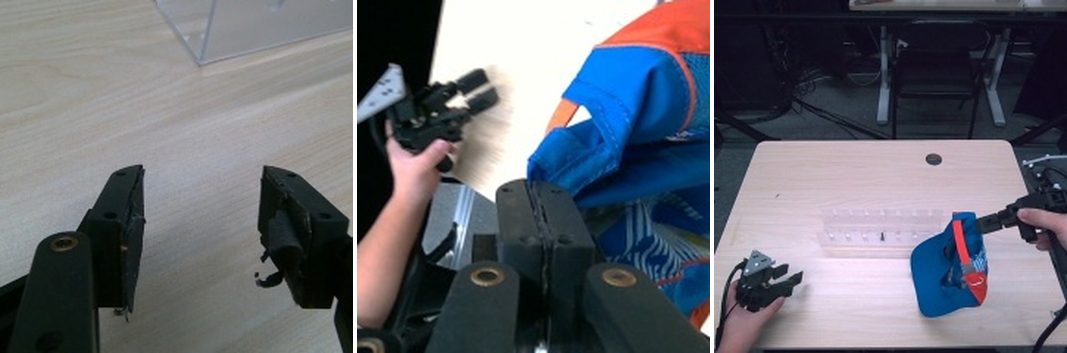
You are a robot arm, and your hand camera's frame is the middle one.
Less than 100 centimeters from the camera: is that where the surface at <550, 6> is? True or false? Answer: true
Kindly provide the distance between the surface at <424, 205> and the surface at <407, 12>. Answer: About 96.5 centimeters, straight-line.
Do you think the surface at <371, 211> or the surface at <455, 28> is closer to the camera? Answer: The surface at <455, 28> is nearer.
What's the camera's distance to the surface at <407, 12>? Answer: 128.9 centimeters from the camera.
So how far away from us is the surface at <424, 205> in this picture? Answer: It's about 56.3 centimeters away.
